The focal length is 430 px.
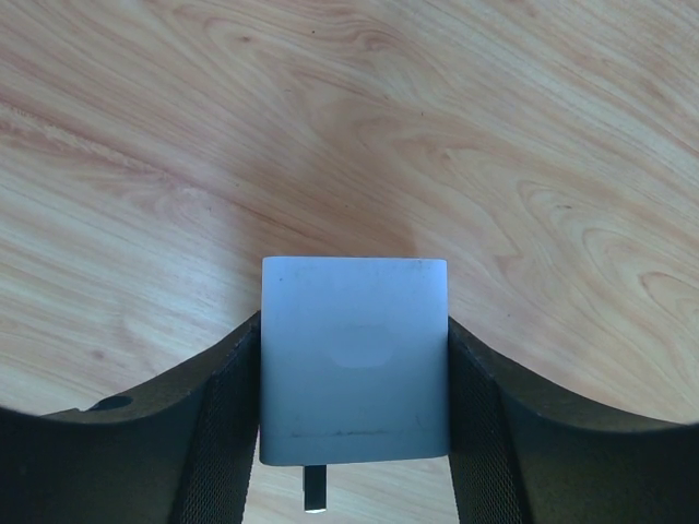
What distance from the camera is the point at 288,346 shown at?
0.366 feet

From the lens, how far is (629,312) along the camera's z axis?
16.4 centimetres

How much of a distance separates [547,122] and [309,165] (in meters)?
0.08

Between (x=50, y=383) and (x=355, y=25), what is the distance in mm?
162

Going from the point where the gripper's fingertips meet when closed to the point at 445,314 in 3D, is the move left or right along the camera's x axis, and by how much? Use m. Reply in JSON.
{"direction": "right", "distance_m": 0.026}

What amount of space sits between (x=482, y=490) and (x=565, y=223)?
3.95 inches

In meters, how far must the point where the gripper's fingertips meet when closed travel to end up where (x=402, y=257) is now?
0.03

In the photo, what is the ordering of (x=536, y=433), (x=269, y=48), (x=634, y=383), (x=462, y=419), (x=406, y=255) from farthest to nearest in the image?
(x=634, y=383), (x=406, y=255), (x=269, y=48), (x=462, y=419), (x=536, y=433)

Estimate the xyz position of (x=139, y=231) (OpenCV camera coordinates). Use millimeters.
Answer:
(-72, -11, 141)

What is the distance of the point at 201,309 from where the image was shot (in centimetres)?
14.9

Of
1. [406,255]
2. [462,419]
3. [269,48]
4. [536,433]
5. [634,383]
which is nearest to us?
[536,433]

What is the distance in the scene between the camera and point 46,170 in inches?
5.25

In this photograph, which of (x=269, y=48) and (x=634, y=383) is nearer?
(x=269, y=48)

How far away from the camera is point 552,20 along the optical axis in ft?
0.44

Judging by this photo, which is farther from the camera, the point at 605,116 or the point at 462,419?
the point at 605,116

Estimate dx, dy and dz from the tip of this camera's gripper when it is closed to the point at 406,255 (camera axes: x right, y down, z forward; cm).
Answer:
(1.9, -2.4, 0.1)

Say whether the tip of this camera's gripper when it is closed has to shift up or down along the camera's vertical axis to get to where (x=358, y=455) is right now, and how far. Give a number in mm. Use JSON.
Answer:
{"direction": "down", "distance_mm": 29}

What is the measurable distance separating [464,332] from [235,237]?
80 mm

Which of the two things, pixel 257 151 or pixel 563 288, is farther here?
pixel 563 288

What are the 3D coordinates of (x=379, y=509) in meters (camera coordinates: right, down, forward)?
(0.010, 0.103, 0.178)

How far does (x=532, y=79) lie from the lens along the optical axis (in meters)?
0.14

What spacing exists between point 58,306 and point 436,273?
128mm

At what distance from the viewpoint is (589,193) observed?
5.92 inches

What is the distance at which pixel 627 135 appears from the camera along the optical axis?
5.75 inches

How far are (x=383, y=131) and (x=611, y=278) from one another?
102 mm

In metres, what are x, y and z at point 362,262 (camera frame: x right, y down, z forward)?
(0.001, -0.001, 0.117)

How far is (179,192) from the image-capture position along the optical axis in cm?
13.9
